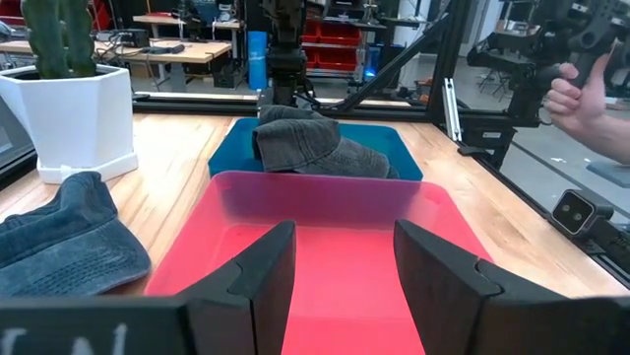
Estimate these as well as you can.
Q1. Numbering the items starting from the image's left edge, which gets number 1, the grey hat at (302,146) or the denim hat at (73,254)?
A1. The denim hat.

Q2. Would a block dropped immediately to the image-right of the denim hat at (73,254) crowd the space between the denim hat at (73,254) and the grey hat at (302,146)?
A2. Yes.

